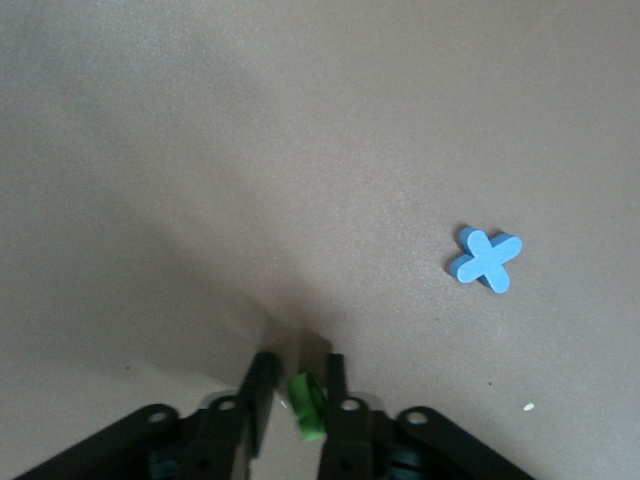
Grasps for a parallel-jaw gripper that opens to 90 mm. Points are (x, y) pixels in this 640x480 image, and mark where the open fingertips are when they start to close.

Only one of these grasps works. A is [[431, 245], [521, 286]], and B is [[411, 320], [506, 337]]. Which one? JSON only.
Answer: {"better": "A", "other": "misses"}

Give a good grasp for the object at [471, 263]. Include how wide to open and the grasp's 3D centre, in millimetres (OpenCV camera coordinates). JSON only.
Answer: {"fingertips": [[431, 247], [528, 268]], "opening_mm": 46, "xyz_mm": [65, 6, 160]}

